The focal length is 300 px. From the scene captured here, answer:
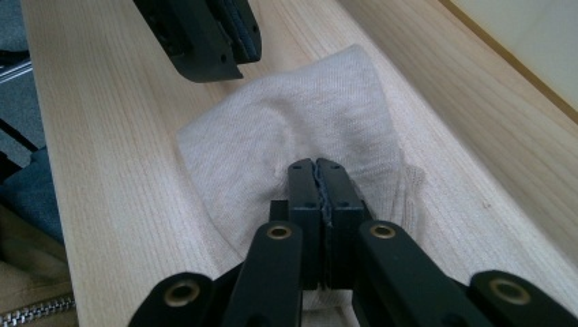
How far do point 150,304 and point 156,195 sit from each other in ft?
0.287

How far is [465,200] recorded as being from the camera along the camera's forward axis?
0.377ft

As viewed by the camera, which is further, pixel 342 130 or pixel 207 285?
pixel 342 130

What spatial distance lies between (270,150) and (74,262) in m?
0.098

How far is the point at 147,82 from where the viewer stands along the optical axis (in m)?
0.155

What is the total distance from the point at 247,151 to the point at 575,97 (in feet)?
0.428

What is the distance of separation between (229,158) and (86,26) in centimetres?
15.1

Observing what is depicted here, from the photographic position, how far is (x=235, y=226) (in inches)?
4.05

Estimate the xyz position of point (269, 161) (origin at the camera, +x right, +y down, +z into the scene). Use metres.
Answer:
(-0.006, -0.001, 0.098)

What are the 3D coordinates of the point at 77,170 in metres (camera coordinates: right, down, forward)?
(-0.100, 0.004, 0.139)

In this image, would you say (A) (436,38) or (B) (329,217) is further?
(A) (436,38)

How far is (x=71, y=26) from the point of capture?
0.178 m

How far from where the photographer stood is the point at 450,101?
5.20 inches

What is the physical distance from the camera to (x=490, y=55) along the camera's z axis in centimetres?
13.9

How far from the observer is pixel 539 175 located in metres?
0.116

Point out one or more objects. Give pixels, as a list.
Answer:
- small beige knitted cloth [306, 128]

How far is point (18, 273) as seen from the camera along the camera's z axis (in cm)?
14.1

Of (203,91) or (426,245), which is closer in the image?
(426,245)
